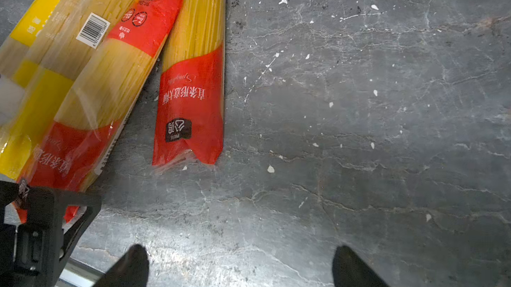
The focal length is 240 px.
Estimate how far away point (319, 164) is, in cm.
25.5
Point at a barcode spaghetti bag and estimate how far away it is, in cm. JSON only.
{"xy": [189, 125], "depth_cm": 24.4}
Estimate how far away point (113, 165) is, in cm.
28.4
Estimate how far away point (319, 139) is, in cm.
26.1
